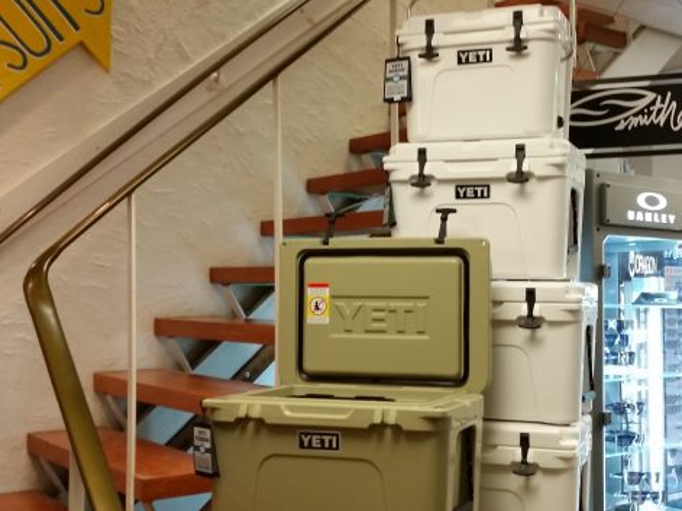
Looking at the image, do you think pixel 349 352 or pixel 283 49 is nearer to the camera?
pixel 349 352

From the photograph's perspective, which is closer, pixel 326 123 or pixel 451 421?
pixel 451 421

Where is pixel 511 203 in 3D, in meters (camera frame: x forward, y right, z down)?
(2.64, 0.52, -0.16)

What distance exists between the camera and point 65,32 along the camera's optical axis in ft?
12.5

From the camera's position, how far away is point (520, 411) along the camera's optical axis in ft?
8.46

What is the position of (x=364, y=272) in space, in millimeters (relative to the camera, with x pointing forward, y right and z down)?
(2511, 67, 49)

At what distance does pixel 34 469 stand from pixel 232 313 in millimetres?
1121

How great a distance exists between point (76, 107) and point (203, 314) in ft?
3.59

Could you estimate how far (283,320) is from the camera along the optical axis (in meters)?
2.59

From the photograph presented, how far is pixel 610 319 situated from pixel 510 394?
3.77 ft

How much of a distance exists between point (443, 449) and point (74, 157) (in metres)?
2.39

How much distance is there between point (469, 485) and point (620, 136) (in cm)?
151

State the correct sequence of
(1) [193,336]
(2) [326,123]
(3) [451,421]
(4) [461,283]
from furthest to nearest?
(2) [326,123]
(1) [193,336]
(4) [461,283]
(3) [451,421]

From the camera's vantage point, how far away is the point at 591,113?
320 centimetres

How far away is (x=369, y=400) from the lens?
87.0 inches

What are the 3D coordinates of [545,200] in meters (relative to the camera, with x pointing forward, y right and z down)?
(2.60, 0.61, -0.17)

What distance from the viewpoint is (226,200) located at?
432cm

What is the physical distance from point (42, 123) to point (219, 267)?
1.00 meters

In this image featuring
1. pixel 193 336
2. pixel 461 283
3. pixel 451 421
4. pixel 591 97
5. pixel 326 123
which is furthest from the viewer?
pixel 326 123

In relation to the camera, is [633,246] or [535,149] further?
[633,246]

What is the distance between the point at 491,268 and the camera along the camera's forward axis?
2.60 meters

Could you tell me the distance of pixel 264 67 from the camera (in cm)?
427

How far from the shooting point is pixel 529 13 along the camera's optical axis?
8.74 feet
